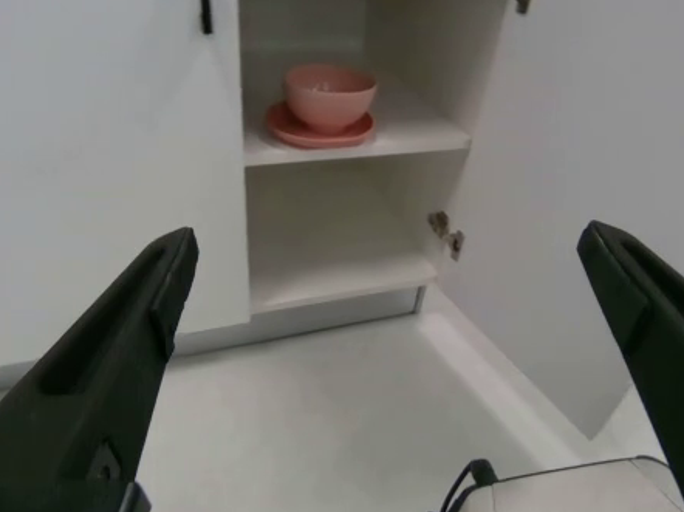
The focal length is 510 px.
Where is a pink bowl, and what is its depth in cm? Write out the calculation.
Position in the image: (321, 101)
Edge pixels: (285, 88), (368, 109)
Apparent size = √((368 − 285)² + (109 − 88)²) = 86 px
Physical size ≈ 12.6 cm
Distance from the camera = focal length × physical size / apparent size = 510 × 12.6 / 86 = 74.7 cm
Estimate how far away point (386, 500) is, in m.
0.781
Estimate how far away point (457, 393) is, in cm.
95.0
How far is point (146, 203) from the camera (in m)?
0.696
